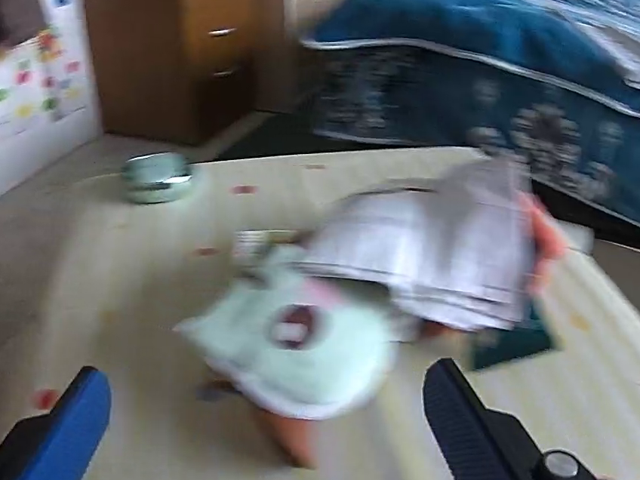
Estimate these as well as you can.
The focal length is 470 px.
To place the green bowl seen at (x=158, y=178) at the dark green packet, the robot would have to move it horizontally to the right in the image.
The blue cover seen at (x=607, y=99), when compared with the green bowl seen at (x=158, y=178) in the photo, sits on the right.
The blue cover seen at (x=607, y=99), when compared with the silver-grey plastic mailer bag seen at (x=434, y=250) in the photo, sits on the right.
the dark green packet is the destination; in depth from the camera, the green bowl seen at (x=158, y=178) goes closer
With the blue cover seen at (x=607, y=99) as reference, camera depth of the dark green packet: closer.
the depth move for the green bowl seen at (x=158, y=178) to reach the silver-grey plastic mailer bag seen at (x=434, y=250), relative to the camera, is closer
